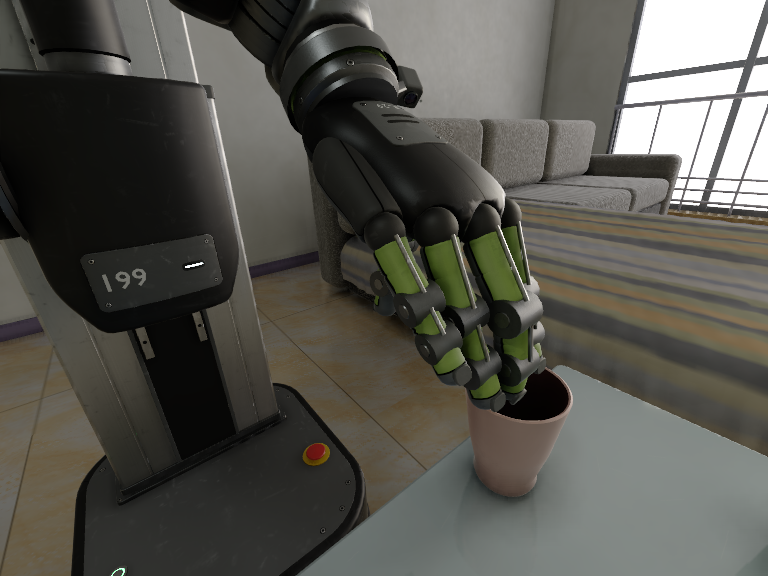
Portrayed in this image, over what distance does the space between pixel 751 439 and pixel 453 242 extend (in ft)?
2.80

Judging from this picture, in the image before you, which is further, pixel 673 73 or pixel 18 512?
pixel 673 73

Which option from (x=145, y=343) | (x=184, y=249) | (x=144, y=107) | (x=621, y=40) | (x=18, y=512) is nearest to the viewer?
(x=144, y=107)

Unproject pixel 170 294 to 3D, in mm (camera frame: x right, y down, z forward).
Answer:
(-209, 6, 331)

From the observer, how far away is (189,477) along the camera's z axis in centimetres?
56.7

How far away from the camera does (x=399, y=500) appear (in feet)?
1.00

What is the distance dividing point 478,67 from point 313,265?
2171 millimetres

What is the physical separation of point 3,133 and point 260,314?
4.826 ft

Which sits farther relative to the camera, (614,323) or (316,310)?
(316,310)

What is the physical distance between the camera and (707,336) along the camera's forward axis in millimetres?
711

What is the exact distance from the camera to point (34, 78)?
0.789 feet

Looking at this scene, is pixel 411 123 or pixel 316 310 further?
pixel 316 310

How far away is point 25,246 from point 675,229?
5.356 ft

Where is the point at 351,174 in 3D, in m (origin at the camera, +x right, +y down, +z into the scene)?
(-0.013, -0.047, 0.138)

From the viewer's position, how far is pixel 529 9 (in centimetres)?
299.4

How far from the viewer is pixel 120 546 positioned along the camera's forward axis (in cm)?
47.1

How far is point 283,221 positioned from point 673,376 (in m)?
2.01

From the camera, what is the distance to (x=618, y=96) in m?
3.02

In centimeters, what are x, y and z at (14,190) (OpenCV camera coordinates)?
(-28.1, -7.4, 25.7)

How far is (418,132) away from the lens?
157mm

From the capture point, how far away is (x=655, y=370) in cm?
71.4

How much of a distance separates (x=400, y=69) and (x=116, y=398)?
22.30 inches

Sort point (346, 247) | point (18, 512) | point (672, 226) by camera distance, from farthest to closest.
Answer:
point (346, 247) > point (672, 226) > point (18, 512)
